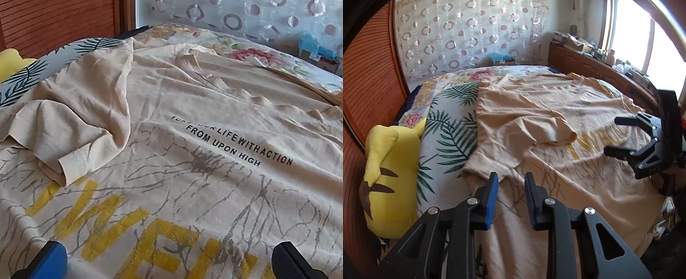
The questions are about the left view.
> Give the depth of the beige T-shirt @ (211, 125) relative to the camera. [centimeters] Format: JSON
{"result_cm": 20.9}
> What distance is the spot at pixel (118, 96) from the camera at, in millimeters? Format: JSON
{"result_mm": 225}
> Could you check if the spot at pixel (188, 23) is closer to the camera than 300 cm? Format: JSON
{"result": true}
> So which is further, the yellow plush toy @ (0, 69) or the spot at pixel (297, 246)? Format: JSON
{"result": "yellow plush toy @ (0, 69)"}
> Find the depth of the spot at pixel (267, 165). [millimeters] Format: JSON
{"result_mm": 175}
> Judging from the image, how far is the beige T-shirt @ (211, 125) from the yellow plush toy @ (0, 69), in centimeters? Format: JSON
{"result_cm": 48.3}
